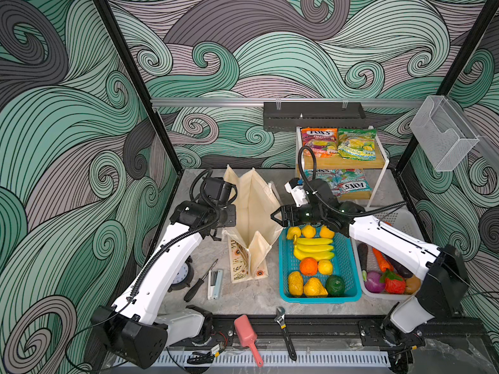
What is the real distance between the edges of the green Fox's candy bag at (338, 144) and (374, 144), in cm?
12.1
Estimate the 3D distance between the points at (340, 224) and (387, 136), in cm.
75.6
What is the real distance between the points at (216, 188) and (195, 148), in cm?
70.5
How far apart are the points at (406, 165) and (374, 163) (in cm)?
56.6
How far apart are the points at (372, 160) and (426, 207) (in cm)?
50.2
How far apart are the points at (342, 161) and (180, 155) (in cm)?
84.4
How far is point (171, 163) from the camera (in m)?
1.203
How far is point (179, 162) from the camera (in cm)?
123.6
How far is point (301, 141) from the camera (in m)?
0.832
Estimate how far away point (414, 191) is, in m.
1.151
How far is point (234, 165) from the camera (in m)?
1.255
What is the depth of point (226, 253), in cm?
93.3
